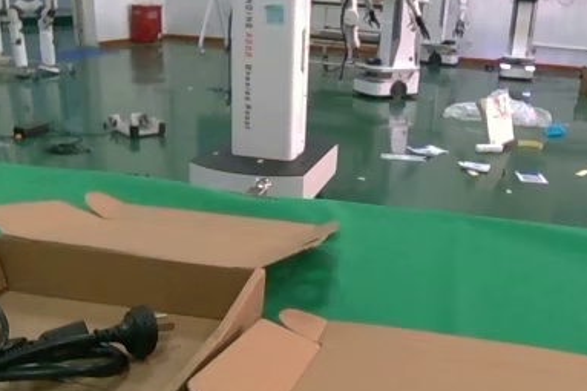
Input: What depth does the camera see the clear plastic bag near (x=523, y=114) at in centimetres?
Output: 479.3 cm
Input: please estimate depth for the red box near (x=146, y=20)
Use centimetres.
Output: 714.8 cm
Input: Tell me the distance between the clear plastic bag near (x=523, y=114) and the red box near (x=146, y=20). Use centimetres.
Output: 474.7 cm
